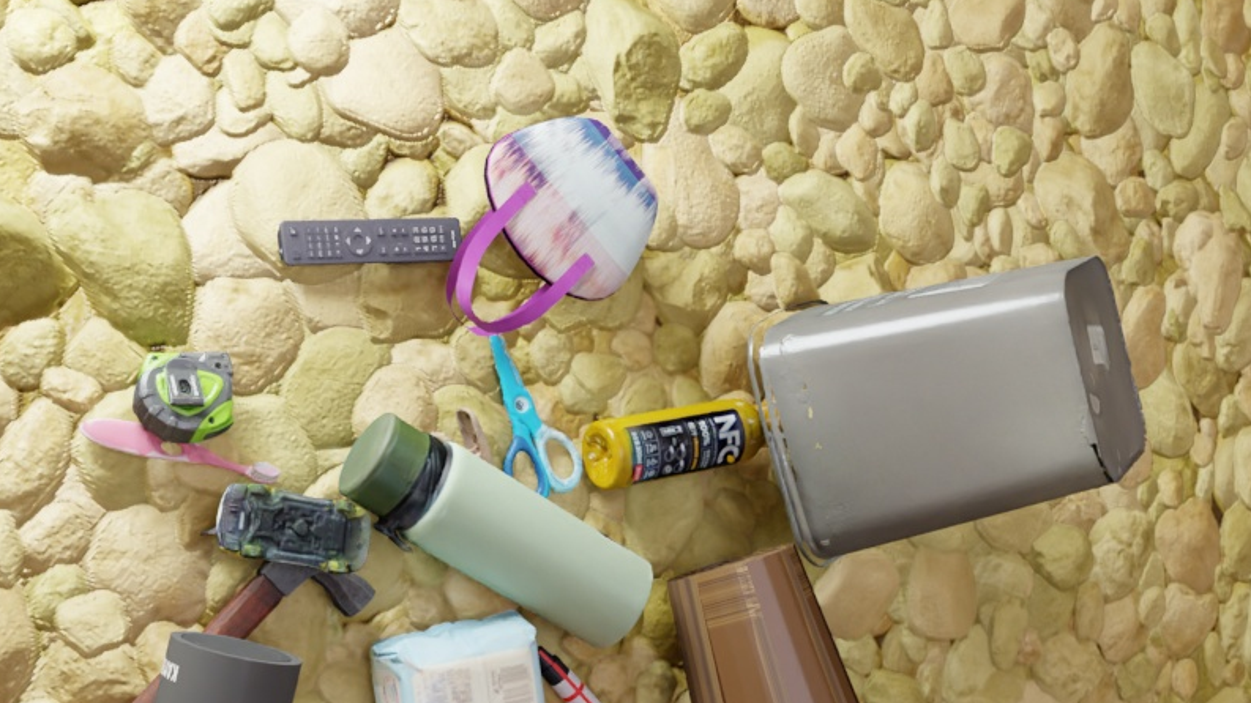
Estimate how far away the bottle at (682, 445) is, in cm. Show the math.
Edge pixels: (581, 459), (762, 428)
True span across the view ≈ 14.1 cm
Span in the image = sqrt((762 - 581)^2 + (459 - 428)^2) = 184 px
Focal length ≈ 1450 px
Depth = focal length * true span / span in the image = 1450 * 14.1 / 184 = 111.1 cm
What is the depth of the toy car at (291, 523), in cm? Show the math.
Edge pixels: (216, 512), (369, 543)
True span across the view ≈ 10.1 cm
Span in the image = sqrt((369 - 216)^2 + (543 - 512)^2) = 156 px
Depth = focal length * true span / span in the image = 1450 * 10.1 / 156 = 93.9 cm
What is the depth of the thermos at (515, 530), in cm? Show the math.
Edge pixels: (349, 450), (644, 607)
True span across the view ≈ 23.4 cm
Span in the image = sqrt((644 - 349)^2 + (607 - 450)^2) = 334 px
Depth = focal length * true span / span in the image = 1450 * 23.4 / 334 = 101.6 cm
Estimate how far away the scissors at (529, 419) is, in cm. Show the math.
Edge pixels: (489, 340), (582, 479)
True span across the view ≈ 12.3 cm
Span in the image = sqrt((582 - 489)^2 + (479 - 340)^2) = 167 px
Depth = focal length * true span / span in the image = 1450 * 12.3 / 167 = 106.8 cm
